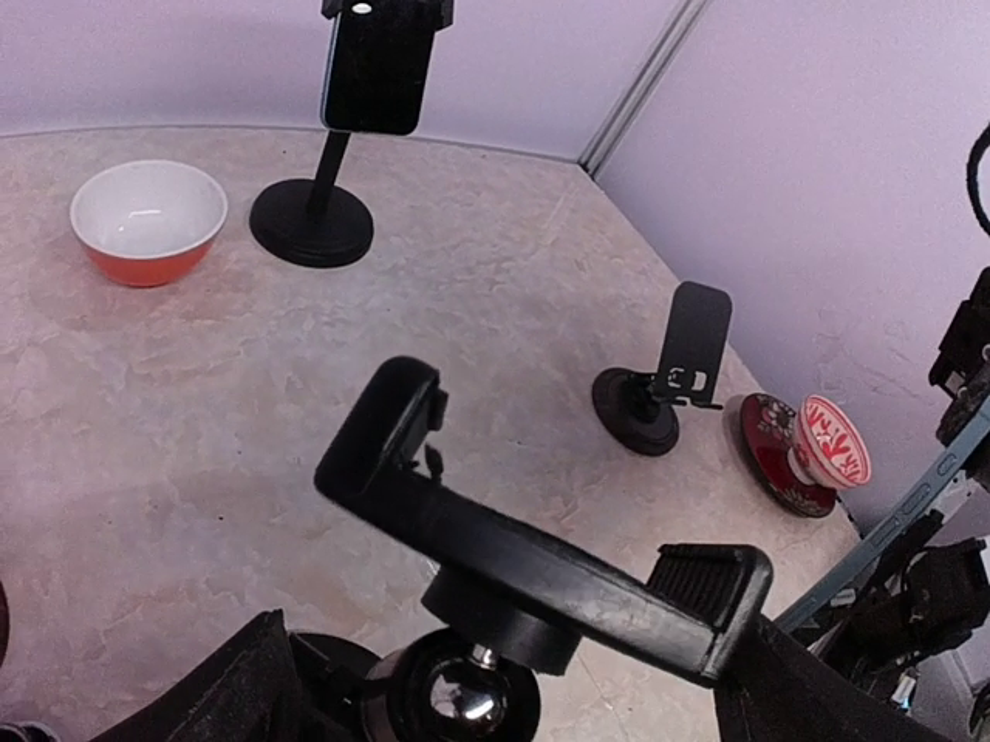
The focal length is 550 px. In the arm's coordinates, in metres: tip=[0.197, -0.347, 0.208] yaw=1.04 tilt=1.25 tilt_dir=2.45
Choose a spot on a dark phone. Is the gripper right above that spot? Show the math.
Dark phone: at (382, 37)
Going straight down, the gripper lands at: (503, 641)
Error right in the picture: about -0.078 m
Error up in the picture: about 0.336 m
Picture right, in the arm's axes = (cos(yaw), sin(yaw)) = (cos(1.04), sin(1.04)) = (0.506, 0.862)
Picture up, in the arm's axes = (-sin(yaw), cos(yaw)) = (-0.862, 0.506)
Move = error right * picture right + error up * picture up = -0.078 * (0.506, 0.862) + 0.336 * (-0.862, 0.506) = (-0.329, 0.103) m
Goal = tip + move = (0.197, -0.347) + (-0.329, 0.103) = (-0.132, -0.244) m
Distance to move = sqrt((-0.329)^2 + 0.103^2) = 0.345 m
Lined up (within 0.02 m)? 0.345 >= 0.02, so no
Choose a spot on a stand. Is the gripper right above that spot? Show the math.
Stand: at (314, 224)
Going straight down, the gripper lands at: (503, 641)
Error right in the picture: about -0.083 m
Error up in the picture: about 0.363 m
Picture right, in the arm's axes = (cos(yaw), sin(yaw)) = (cos(1.04), sin(1.04)) = (0.506, 0.862)
Picture up, in the arm's axes = (-sin(yaw), cos(yaw)) = (-0.862, 0.506)
Move = error right * picture right + error up * picture up = -0.083 * (0.506, 0.862) + 0.363 * (-0.862, 0.506) = (-0.355, 0.112) m
Goal = tip + move = (0.197, -0.347) + (-0.355, 0.112) = (-0.158, -0.235) m
Distance to move = sqrt((-0.355)^2 + 0.112^2) = 0.372 m
Lined up (within 0.02 m)? 0.372 >= 0.02, so no
